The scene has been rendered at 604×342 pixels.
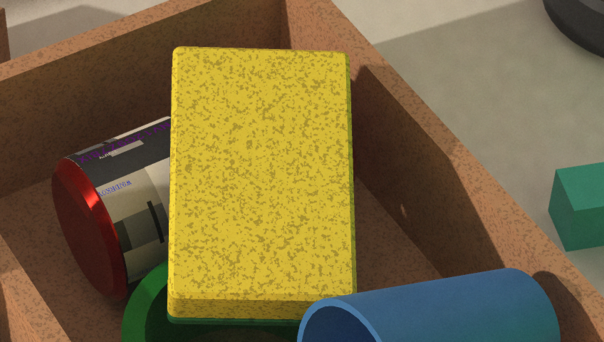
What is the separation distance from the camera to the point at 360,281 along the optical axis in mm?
822

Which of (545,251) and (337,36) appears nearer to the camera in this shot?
(545,251)

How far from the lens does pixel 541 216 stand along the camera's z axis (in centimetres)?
85.6

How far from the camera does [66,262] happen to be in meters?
0.824

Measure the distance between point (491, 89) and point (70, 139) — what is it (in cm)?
21.2

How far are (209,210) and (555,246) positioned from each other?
0.140 m

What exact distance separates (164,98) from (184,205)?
0.145m

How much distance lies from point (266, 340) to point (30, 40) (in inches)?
8.85

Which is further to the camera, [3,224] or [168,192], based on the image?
[3,224]

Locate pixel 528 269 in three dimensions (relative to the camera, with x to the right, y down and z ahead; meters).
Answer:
(0.092, 0.040, 0.751)

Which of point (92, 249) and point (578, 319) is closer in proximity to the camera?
point (578, 319)

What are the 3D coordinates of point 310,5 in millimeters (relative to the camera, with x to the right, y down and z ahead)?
(4, -75, 839)

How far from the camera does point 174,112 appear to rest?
2.458 feet

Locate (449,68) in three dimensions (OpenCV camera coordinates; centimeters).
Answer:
(7.4, -5.1, 92.2)

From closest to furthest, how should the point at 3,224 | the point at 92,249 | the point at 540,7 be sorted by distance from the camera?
the point at 92,249, the point at 3,224, the point at 540,7

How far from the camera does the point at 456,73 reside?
0.920 m

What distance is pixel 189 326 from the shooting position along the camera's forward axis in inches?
31.09

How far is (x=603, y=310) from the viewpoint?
2.370 feet

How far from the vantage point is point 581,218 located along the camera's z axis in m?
0.826

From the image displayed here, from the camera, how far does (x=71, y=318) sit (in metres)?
0.803

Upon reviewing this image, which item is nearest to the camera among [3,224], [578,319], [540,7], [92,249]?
[578,319]

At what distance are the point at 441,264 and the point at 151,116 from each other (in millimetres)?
157

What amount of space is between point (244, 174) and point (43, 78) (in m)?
0.125
